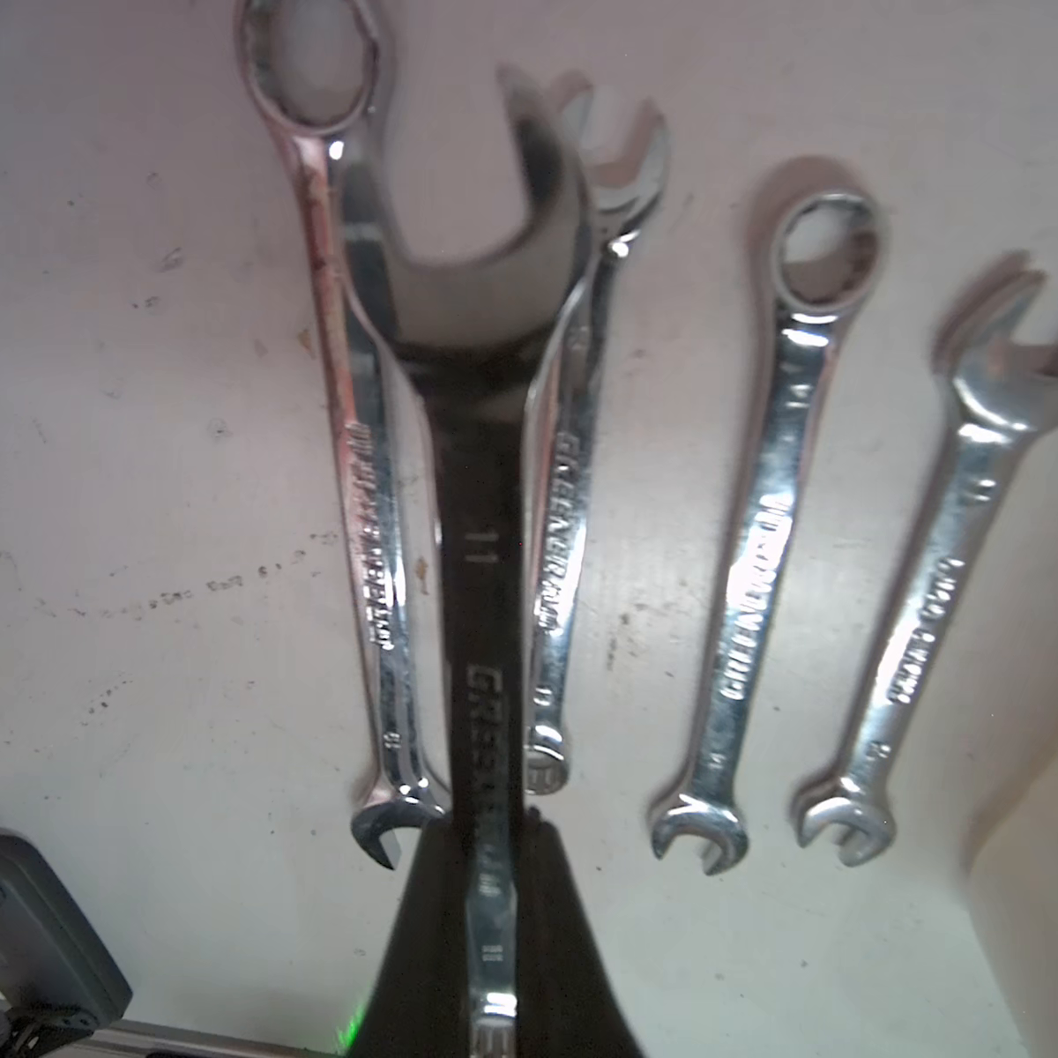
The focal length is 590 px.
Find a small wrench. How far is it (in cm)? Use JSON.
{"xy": [1019, 387], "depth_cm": 12.3}
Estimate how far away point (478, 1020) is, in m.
0.08
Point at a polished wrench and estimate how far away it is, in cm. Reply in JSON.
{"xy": [626, 196], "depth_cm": 12.1}
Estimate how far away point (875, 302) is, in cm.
12.1
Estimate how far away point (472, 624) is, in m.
0.07
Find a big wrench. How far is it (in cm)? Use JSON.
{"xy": [320, 148], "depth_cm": 12.5}
